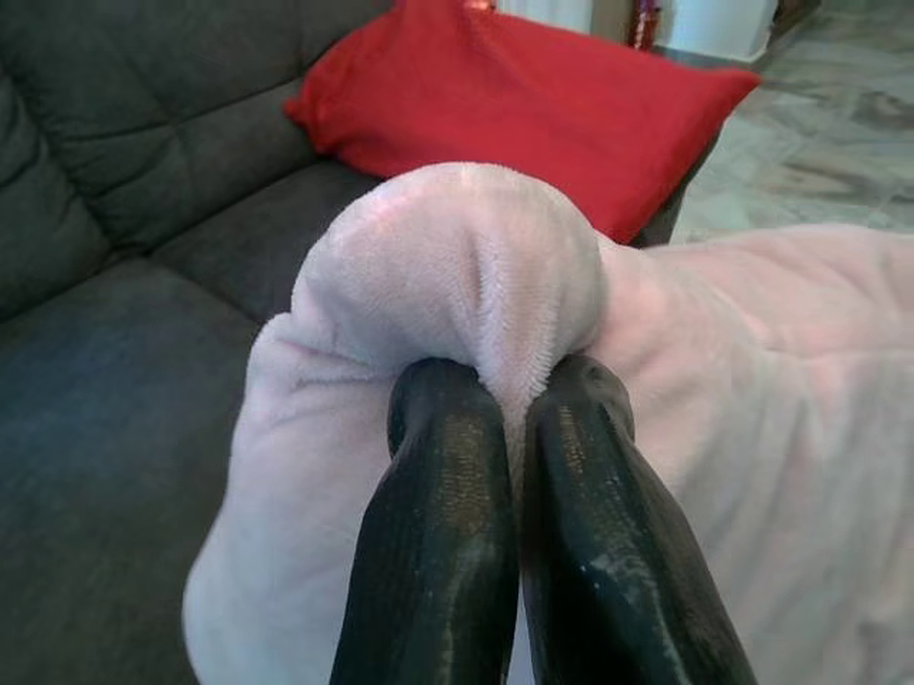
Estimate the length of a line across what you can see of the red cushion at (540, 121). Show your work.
Physical size ≈ 58.9 cm
Edges: (314, 67), (694, 159)
Size in pixels = √((694 − 314)² + (159 − 67)²) = 391 px
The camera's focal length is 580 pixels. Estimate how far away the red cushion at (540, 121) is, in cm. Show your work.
Distance from the camera = focal length × physical size / size in pixels = 580 × 58.9 / 391 = 87.4 cm
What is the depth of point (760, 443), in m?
0.130
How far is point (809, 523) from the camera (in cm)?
13.7
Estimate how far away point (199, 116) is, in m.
0.822
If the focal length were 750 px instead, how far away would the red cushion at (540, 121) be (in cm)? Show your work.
Distance from the camera = focal length × physical size / size in pixels = 750 × 58.9 / 391 = 113.0 cm
